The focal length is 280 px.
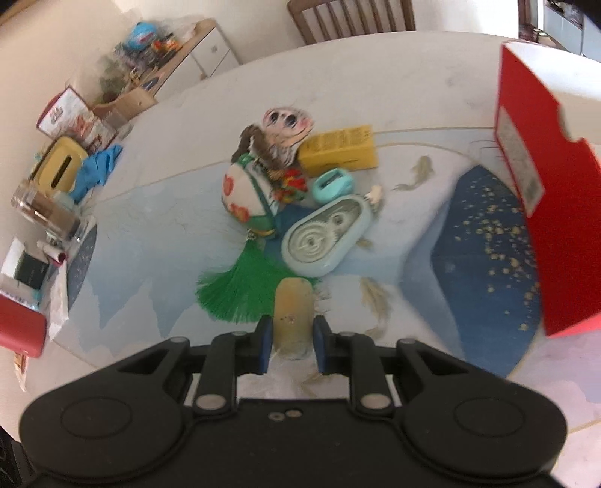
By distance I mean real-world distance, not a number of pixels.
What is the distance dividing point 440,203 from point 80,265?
557 mm

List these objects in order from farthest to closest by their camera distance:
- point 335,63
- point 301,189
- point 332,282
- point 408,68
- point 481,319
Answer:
1. point 335,63
2. point 408,68
3. point 301,189
4. point 332,282
5. point 481,319

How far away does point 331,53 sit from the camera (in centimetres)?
38.8

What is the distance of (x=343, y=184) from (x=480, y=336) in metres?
0.168

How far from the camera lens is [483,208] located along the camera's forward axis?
0.197 meters

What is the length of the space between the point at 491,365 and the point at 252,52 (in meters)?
1.350

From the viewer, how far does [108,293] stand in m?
0.332

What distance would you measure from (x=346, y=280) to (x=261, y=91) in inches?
14.12

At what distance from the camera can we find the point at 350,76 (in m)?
0.338

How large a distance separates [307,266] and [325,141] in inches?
4.84

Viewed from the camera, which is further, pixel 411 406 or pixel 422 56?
pixel 422 56

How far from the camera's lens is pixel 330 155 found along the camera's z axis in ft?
0.808

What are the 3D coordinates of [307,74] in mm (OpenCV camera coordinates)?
(20, -289, 377)

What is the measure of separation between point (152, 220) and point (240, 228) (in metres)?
0.161

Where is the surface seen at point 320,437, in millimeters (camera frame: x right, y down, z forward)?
(5, 36, 47)

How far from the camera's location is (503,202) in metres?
0.191

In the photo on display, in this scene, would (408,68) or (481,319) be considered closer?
(481,319)

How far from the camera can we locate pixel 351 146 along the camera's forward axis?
235mm

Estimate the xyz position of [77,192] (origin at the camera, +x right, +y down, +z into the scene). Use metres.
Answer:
(-0.537, -0.159, 0.522)

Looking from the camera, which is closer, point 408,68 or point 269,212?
point 269,212

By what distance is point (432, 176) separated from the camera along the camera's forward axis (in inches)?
8.97

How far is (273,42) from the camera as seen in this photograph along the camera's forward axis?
3.120 feet

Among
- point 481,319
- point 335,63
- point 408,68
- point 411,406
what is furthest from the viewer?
point 335,63
